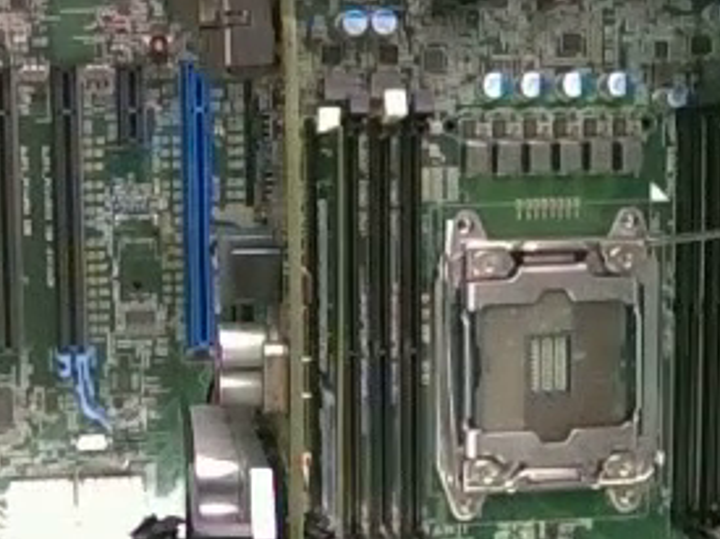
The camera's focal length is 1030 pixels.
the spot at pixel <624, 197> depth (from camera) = 0.359 m
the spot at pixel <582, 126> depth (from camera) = 0.354 m
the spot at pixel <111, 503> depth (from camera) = 0.327 m
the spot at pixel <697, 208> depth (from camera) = 0.363 m
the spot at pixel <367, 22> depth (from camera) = 0.329 m
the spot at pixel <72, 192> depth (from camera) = 0.315 m
